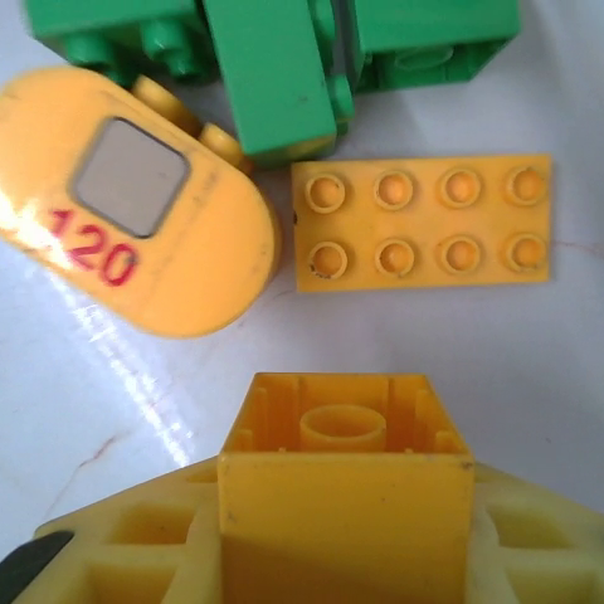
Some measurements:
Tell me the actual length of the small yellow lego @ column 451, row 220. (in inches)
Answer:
2.5 inches
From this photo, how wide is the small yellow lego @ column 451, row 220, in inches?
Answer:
1.2 inches
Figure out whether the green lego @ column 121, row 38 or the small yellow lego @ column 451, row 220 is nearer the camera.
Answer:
the green lego
